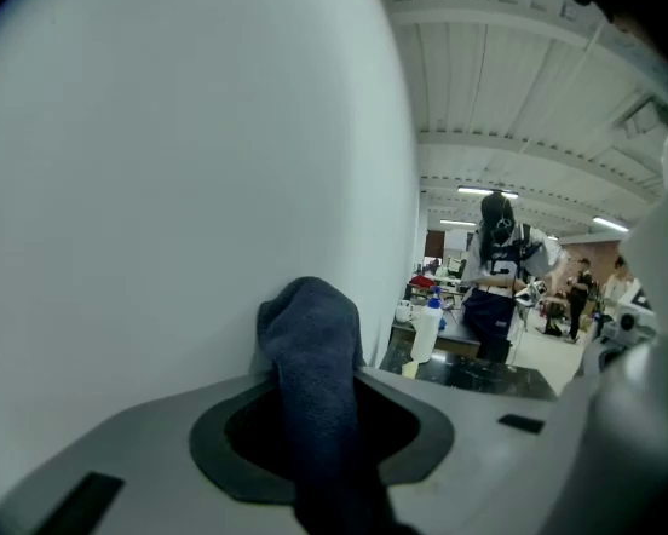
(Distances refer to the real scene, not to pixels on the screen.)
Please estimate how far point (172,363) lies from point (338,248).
0.165 meters
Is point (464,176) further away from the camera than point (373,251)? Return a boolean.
true
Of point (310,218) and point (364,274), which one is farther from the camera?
point (364,274)
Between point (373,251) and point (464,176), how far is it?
4.351 meters
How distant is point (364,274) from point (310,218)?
0.191 meters
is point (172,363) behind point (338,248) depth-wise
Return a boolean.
false
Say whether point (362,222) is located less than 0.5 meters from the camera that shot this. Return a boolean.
true
